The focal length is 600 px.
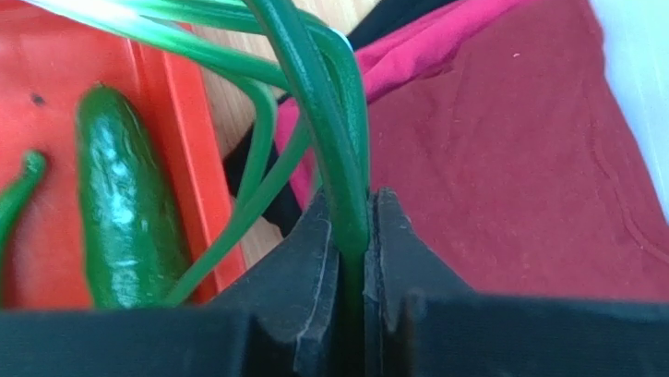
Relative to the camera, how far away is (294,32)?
0.311ft

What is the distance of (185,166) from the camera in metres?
0.243

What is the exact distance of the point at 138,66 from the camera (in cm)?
29.6

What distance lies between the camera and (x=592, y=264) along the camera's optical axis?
37.0 cm

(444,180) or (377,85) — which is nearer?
(377,85)

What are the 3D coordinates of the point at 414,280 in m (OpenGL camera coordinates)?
(0.012, -0.013, -0.090)

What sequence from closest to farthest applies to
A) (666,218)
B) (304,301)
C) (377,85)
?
(304,301) → (377,85) → (666,218)

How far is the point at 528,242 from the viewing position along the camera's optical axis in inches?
13.89

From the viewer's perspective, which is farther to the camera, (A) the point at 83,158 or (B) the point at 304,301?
(A) the point at 83,158

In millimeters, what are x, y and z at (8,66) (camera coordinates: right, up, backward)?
(-153, 57, -278)

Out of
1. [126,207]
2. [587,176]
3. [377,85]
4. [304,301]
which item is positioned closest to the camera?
[304,301]

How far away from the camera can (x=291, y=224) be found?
321 millimetres

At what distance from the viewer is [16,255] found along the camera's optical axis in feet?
0.953

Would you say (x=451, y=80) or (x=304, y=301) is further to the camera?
(x=451, y=80)

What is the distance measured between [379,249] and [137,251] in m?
0.193

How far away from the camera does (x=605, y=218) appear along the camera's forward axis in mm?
369

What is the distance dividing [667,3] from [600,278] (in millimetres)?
173

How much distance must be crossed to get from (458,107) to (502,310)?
0.291 m

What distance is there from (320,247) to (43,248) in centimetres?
23.5

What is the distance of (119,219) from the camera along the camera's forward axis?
0.269 m

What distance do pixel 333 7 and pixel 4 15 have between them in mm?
167

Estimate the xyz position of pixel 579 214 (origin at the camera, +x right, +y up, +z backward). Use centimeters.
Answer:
(14.9, -1.6, -36.1)

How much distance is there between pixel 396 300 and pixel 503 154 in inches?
10.78
